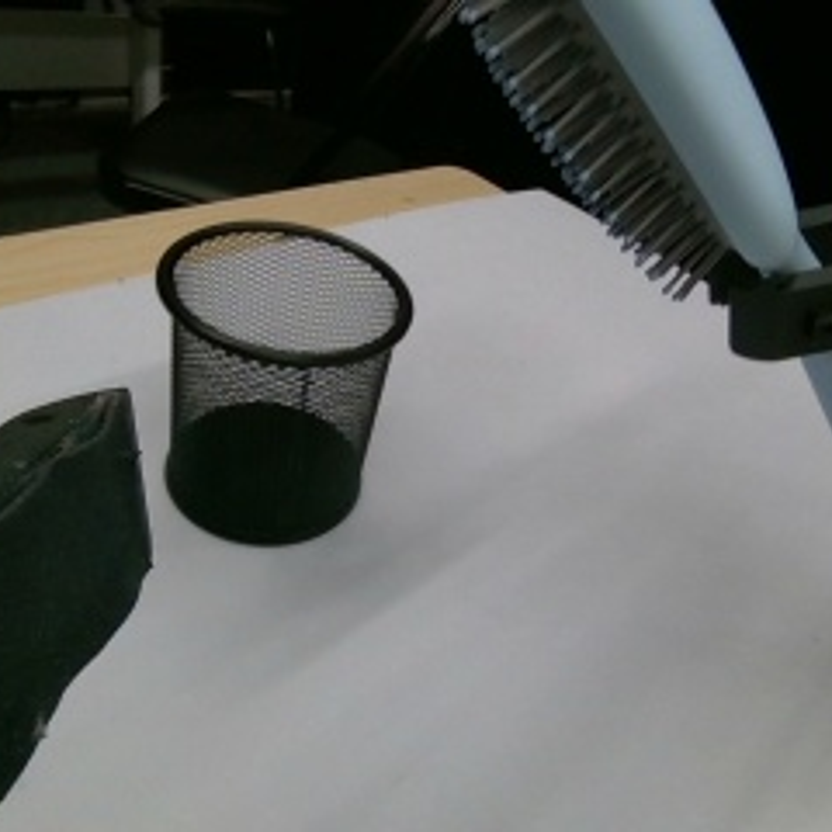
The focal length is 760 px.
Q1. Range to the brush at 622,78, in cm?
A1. 16.1 cm

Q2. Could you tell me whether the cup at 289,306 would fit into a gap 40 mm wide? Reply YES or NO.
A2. NO

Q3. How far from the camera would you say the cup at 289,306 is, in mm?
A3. 321 mm

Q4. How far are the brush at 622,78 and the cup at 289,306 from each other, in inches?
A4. 7.7 in

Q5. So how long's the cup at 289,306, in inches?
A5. 5.0 in

